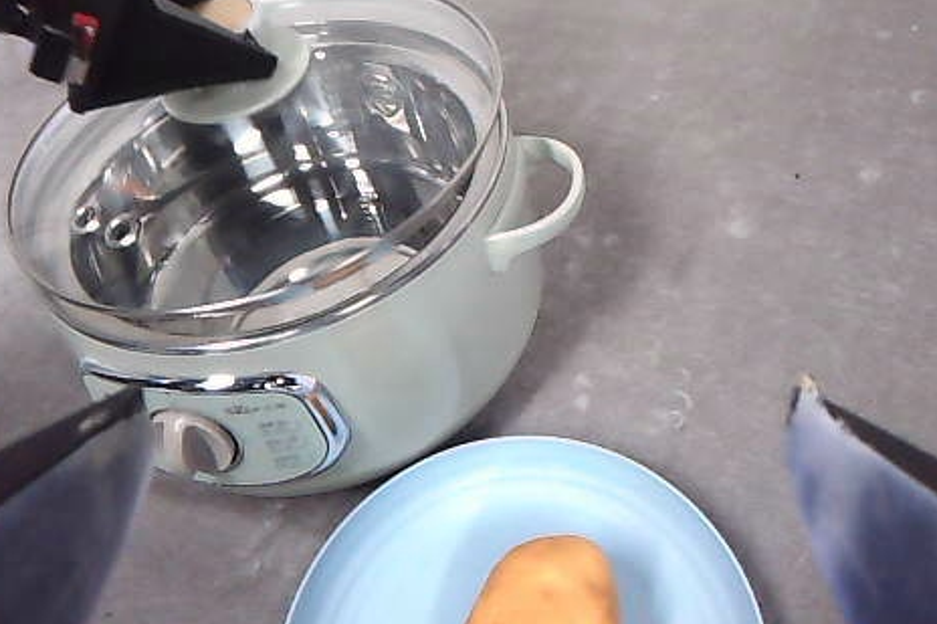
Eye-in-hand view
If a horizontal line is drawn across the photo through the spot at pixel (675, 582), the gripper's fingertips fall above it.
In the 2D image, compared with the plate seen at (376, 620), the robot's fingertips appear higher.
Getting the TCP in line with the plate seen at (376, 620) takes 42 millimetres to the left and 236 millimetres down.
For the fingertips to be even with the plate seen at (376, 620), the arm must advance 203 millimetres.
